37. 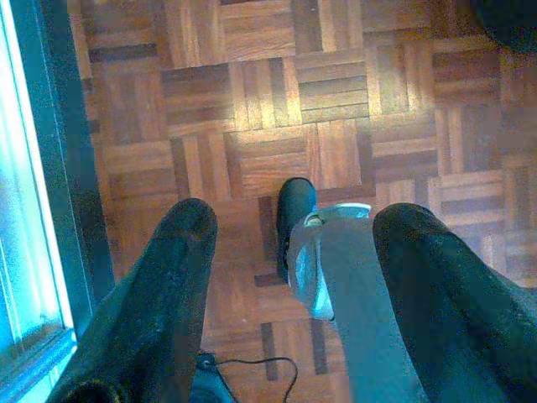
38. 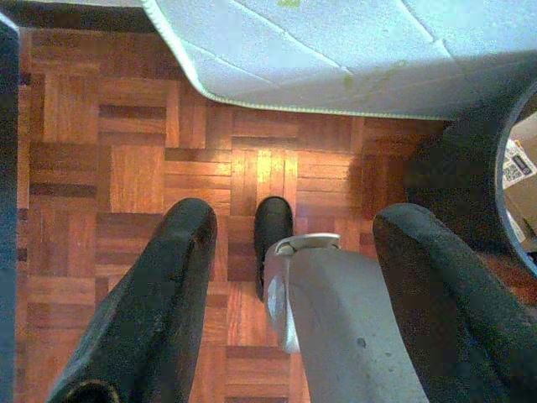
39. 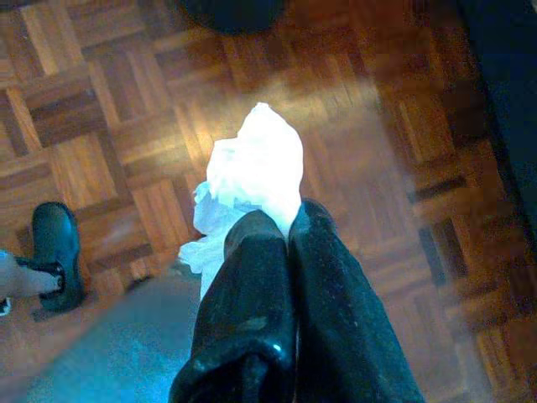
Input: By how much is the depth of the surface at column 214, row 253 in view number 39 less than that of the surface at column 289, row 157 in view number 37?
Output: 0.556 m.
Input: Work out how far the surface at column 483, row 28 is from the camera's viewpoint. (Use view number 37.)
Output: Approximately 0.616 m.
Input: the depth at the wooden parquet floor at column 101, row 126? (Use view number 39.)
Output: Approximately 0.659 m.
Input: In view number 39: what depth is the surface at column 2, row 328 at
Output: Approximately 0.689 m.
